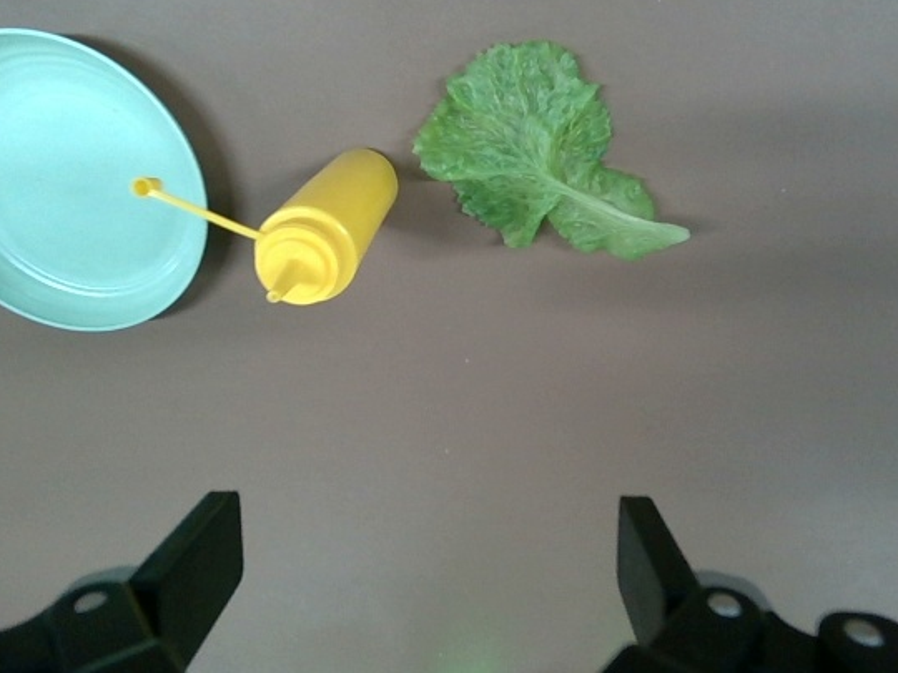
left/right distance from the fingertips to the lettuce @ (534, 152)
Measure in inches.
Approximately 1.9 in to the right.
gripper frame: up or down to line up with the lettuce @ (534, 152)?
For pointing at the lettuce @ (534, 152), the required vertical shift in the gripper's own frame is up.
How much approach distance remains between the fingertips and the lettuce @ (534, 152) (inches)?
Something like 9.3 in.
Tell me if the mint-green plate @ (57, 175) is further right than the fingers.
no
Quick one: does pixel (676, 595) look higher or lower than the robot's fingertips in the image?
In the image, pixel (676, 595) appears lower than the robot's fingertips.
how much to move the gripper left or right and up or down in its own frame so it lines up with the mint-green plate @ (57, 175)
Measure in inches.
Shift 10.6 in to the left and 3.8 in up.
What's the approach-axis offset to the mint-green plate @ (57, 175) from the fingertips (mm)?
Roughly 279 mm.
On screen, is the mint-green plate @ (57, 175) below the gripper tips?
No.
